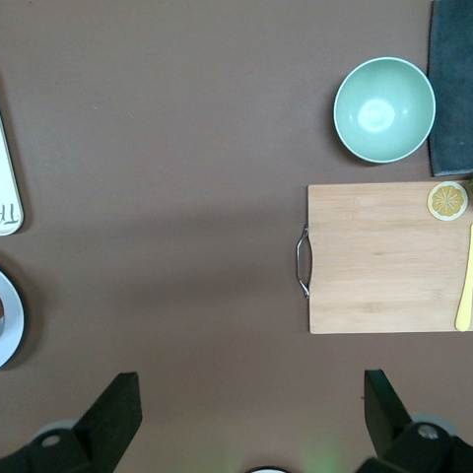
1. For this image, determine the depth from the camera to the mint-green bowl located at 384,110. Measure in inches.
~21.2in
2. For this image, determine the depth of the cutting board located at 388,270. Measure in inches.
~23.1in
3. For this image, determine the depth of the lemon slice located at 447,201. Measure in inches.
~22.0in
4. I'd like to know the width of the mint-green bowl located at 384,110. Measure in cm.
~13.2cm
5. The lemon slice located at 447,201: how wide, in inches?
~2.3in
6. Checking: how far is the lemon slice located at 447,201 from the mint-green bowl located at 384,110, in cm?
~16.2cm
